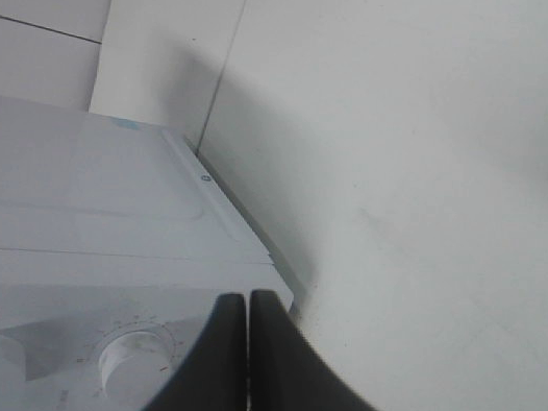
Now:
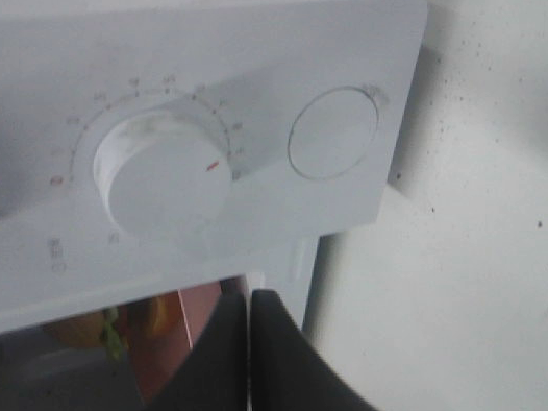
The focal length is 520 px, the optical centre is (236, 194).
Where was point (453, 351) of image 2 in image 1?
out of view
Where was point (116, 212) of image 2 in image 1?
[108, 384]
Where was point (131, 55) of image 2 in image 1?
[138, 306]
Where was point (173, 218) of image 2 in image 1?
[136, 391]
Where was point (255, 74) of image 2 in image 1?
[197, 319]
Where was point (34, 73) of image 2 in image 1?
[91, 310]
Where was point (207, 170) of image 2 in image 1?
[160, 370]
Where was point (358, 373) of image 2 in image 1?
out of view
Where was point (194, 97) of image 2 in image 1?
[163, 327]
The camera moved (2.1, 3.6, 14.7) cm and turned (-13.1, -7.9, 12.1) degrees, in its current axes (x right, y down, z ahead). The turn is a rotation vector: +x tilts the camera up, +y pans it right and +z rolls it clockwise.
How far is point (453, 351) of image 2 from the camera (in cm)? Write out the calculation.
In image 1: out of view, so can't triangulate
Depth: about 19.3 cm
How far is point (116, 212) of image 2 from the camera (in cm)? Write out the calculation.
In image 1: (108, 384)
Lens distortion: small
Without the rotation = (108, 384) rotated by (13.1, 7.9, -12.1) degrees = (214, 269)
Disparity in x = 214 - 116 = 98 px
Pixels from centre = 214 - 236 = -22 px
Depth = (focal length * move right - pixels from centre * move ahead) / disparity = (520 * 2.1 - (-22) * 14.7) / 98 = (1092 - (-323.4)) / 98 = 1415.4 / 98 = 14.4 cm
